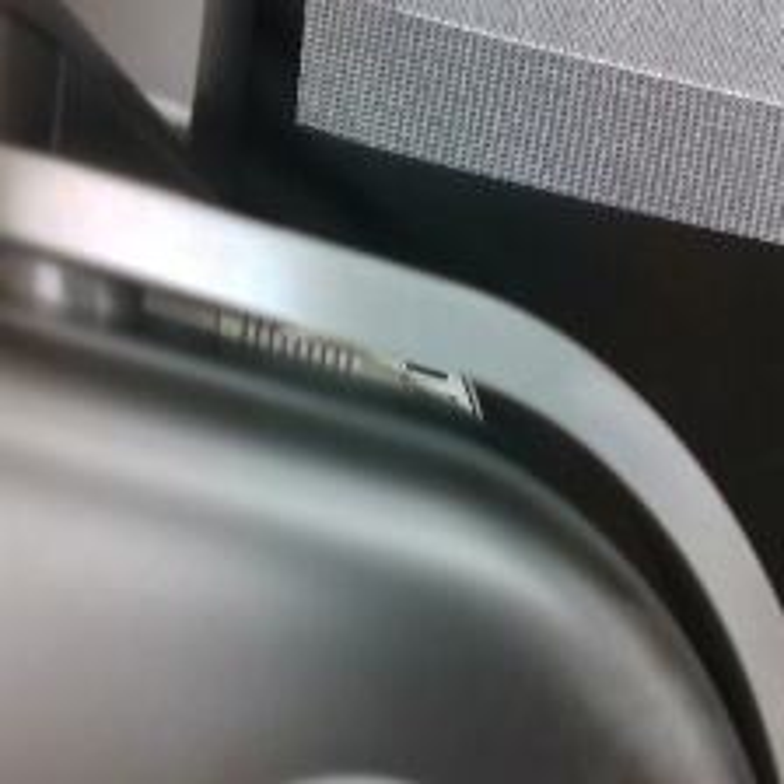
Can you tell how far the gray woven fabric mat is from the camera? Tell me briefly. The camera is 40.2 centimeters from the gray woven fabric mat.
